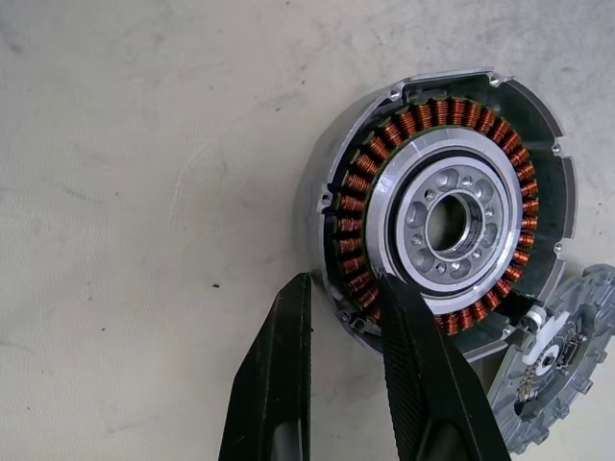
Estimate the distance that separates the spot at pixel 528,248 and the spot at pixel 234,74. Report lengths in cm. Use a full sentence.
In the real scene, the spot at pixel 528,248 and the spot at pixel 234,74 are separated by 11.2 cm, point to point.
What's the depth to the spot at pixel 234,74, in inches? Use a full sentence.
From the viewpoint of this photo, the spot at pixel 234,74 is 4.0 in away.
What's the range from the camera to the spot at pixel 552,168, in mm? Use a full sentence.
The spot at pixel 552,168 is at a depth of 123 mm.
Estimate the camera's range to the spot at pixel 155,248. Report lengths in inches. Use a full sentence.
The distance between the lens and the spot at pixel 155,248 is 4.0 in.
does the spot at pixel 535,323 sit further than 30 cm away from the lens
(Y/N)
N.
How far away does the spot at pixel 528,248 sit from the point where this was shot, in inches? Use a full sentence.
The spot at pixel 528,248 has a depth from the camera of 5.1 in.
